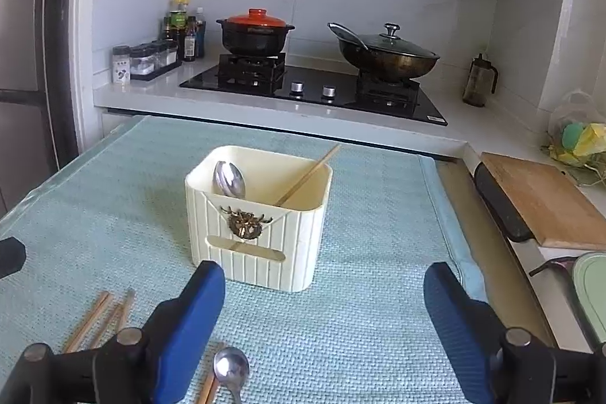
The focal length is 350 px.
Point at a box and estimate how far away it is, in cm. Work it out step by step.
Position in the image: (263, 243)
Endpoints: (187, 205), (322, 229)
Span in pixels = sqrt((322 - 187)^2 + (229 - 205)^2) = 137 px
Physical span: about 15.5 cm
Depth = focal length * physical span / span in pixels = 350 * 15.5 / 137 = 39.6 cm
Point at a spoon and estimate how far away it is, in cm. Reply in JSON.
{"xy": [230, 365], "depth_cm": 29.8}
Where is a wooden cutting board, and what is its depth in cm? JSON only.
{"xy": [559, 214], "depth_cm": 50.8}
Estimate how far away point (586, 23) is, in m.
0.722
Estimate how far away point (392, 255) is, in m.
0.509
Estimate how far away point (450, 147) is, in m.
0.833
